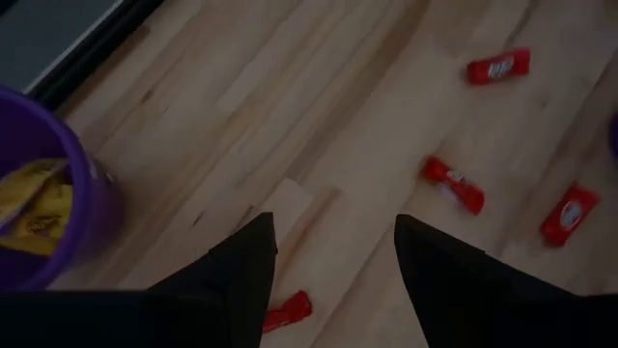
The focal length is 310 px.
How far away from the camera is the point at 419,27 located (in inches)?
16.64

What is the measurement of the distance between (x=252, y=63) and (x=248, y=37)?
0.036 metres

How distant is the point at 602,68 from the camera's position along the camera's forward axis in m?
0.451

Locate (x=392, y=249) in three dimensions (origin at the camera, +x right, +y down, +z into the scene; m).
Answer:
(0.097, 0.086, 0.371)

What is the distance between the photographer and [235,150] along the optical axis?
36.5 cm

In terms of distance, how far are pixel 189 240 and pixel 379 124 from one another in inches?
10.37

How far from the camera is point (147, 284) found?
1.086ft

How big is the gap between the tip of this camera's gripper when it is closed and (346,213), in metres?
0.264

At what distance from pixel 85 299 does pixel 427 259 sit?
0.247ft

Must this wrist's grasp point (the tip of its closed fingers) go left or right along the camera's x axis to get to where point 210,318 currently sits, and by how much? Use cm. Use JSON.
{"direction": "left", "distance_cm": 2.7}

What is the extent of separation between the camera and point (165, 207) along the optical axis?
1.133 ft

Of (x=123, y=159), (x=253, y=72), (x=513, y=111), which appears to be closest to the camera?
(x=123, y=159)

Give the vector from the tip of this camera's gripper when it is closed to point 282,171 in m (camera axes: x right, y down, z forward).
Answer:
(-0.044, -0.026, 0.259)

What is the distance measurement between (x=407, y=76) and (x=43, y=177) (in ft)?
1.339

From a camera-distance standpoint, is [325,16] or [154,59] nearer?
[154,59]

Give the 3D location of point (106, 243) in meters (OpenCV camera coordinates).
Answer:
(-0.214, 0.069, 0.325)

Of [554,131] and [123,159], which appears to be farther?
[554,131]

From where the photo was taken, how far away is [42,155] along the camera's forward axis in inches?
11.67

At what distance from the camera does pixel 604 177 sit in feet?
1.389

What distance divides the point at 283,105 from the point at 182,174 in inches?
5.59

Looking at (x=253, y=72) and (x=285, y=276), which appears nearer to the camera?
(x=285, y=276)

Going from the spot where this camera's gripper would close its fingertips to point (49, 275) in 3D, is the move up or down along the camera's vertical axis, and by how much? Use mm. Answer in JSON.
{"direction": "down", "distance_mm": 47}

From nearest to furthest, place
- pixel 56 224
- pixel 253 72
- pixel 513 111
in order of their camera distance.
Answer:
1. pixel 56 224
2. pixel 253 72
3. pixel 513 111

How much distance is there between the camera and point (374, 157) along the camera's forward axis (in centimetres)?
38.6

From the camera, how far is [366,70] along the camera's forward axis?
15.85 inches

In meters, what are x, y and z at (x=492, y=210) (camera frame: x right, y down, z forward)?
(0.231, 0.042, 0.395)

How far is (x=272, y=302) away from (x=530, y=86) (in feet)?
1.459
